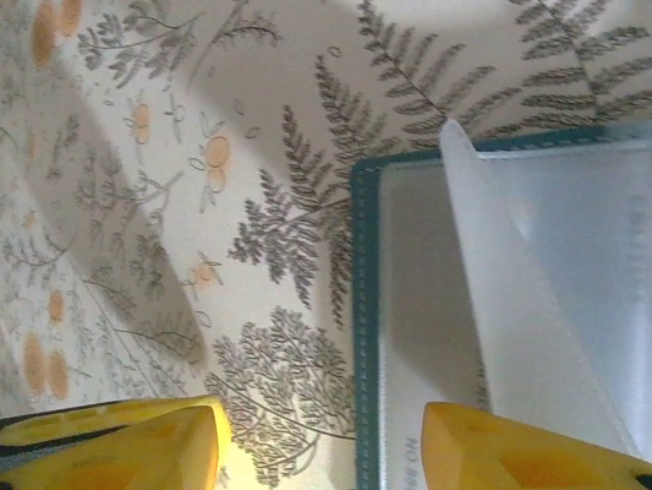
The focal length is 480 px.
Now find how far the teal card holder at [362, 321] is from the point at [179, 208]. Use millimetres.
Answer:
95 mm
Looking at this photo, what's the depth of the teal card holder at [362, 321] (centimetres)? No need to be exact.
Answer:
13 cm
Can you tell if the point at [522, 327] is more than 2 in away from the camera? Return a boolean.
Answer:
true
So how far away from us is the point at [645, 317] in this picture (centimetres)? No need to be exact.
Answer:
9 cm
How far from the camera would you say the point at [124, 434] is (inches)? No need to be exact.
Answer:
3 in
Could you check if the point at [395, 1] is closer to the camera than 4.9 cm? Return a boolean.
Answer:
false
